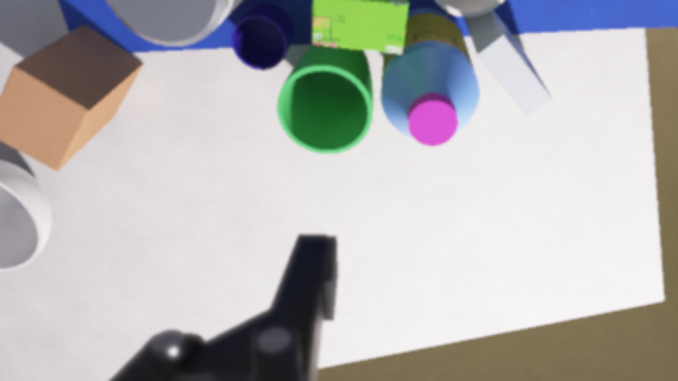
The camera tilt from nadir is 33 deg.
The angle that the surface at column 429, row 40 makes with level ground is 89 deg.
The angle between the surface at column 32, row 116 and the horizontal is 0 deg.
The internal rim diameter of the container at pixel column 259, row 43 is 3.7 cm.
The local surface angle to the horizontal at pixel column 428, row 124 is 0 deg.
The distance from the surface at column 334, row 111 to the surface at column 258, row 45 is 8.1 cm.
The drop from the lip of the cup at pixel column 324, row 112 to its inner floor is 8.5 cm.
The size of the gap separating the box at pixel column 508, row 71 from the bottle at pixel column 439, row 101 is 0.7 cm.
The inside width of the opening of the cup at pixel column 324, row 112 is 6.1 cm.
